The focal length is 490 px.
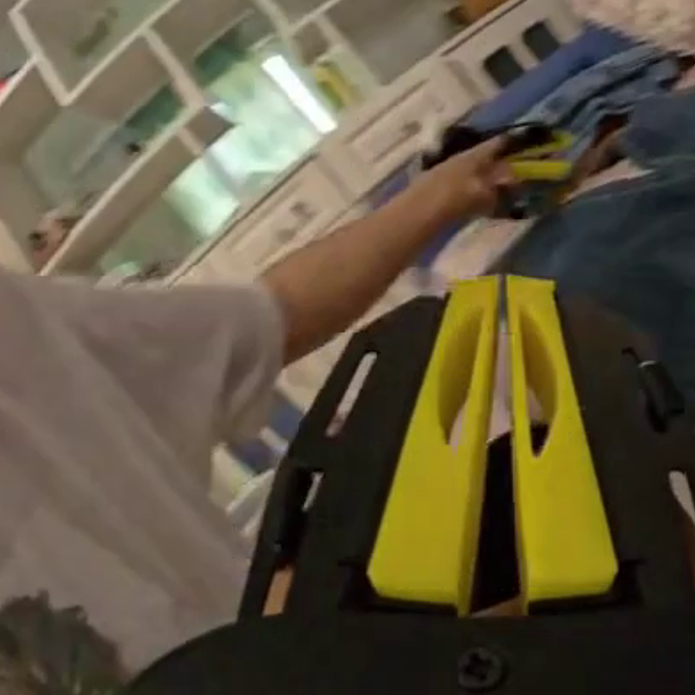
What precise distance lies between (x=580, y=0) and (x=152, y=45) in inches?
67.63

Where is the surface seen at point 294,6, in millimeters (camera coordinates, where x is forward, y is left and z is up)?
(2300, 402, 1758)

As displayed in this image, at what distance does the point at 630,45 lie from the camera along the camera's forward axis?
3.197 feet

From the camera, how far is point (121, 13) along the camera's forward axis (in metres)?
2.38

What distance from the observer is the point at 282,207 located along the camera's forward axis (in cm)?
183.6

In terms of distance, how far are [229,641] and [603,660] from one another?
0.04 m

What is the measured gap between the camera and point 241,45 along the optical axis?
7.899 feet

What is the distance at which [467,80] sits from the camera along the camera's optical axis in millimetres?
1706

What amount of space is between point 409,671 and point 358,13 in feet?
7.89

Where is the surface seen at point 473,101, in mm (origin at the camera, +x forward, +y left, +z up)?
(1703, -436, 939)

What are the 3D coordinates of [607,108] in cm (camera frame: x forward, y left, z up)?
(91.8, -55.9, 54.2)

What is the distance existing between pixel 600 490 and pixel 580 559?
0.040 ft

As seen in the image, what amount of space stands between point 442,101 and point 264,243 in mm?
857

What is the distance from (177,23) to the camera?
1903mm

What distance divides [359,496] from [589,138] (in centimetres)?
113.1

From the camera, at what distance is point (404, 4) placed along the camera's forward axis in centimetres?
213.9

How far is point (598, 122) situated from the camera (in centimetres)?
93.6

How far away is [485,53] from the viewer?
66.38 inches
